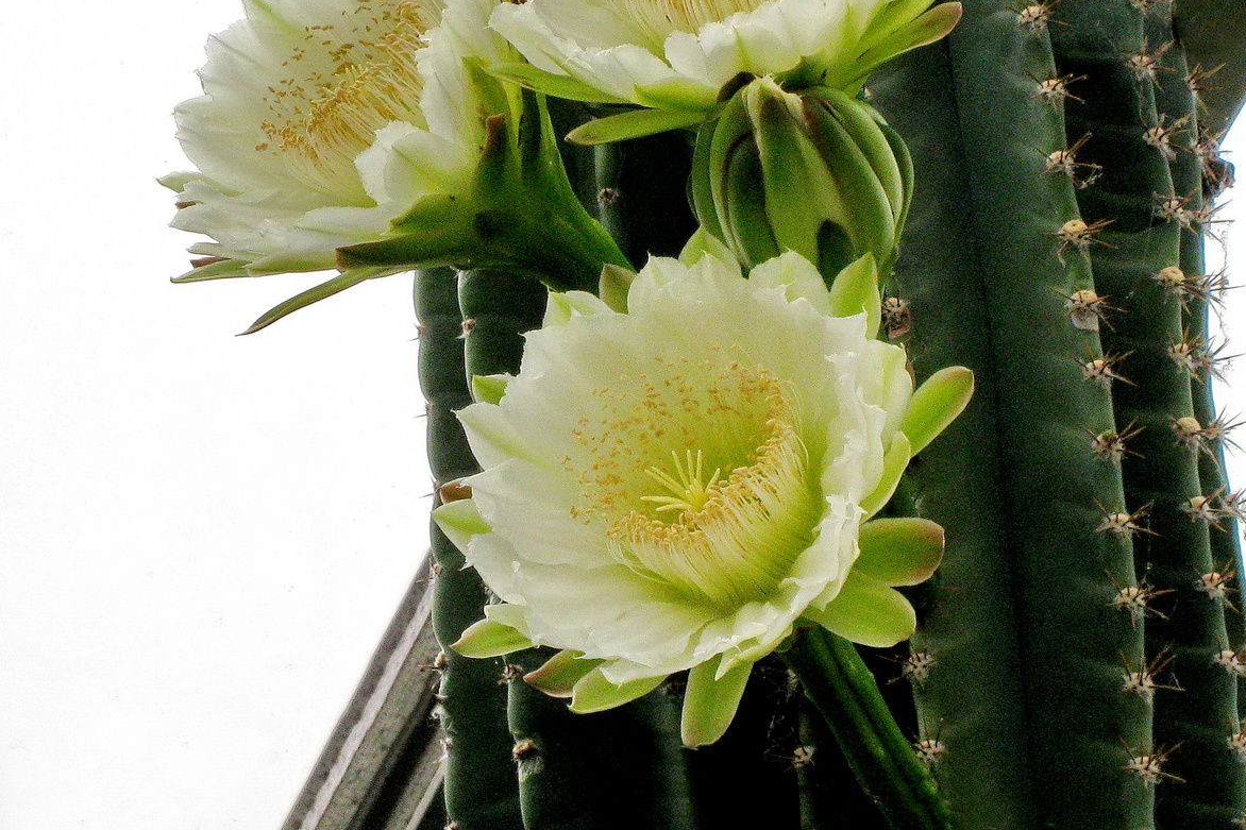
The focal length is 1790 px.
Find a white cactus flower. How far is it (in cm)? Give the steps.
Position in the image: (699, 481)
Edges: (459, 642), (896, 349)
Span in pixels = √((896 - 459)² + (642 - 349)²) = 526 px
Real span ≈ 15.5 cm
Depth = focal length · real span / span in pixels = 1790 · 15.5 / 526 = 52.7 cm
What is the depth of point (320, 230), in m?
0.55
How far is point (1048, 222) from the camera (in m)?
0.66
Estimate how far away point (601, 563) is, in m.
0.53
